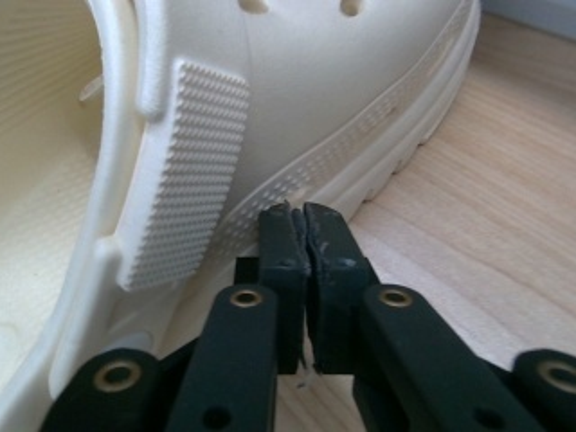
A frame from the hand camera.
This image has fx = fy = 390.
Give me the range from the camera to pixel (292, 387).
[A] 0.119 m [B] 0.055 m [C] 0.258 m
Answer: A
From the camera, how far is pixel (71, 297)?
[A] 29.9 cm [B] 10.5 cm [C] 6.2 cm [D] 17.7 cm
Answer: C
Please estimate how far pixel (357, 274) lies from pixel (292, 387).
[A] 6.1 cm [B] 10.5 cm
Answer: A
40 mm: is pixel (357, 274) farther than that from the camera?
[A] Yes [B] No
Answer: A
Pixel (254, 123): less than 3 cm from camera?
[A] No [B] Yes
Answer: A
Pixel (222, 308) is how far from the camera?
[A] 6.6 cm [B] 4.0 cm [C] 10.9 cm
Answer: A
